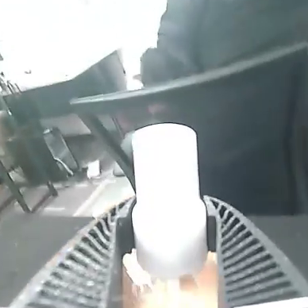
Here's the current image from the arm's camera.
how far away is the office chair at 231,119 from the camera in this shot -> Roughly 54.8 cm from the viewpoint.
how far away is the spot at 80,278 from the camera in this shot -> Roughly 8.9 cm from the viewpoint.
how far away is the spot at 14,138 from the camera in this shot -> Roughly 187.7 cm from the viewpoint.
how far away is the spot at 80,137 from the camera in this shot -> Roughly 226.4 cm from the viewpoint.
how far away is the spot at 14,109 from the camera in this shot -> Roughly 191.0 cm from the viewpoint.
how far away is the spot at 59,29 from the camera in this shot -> Roughly 204.3 cm from the viewpoint.
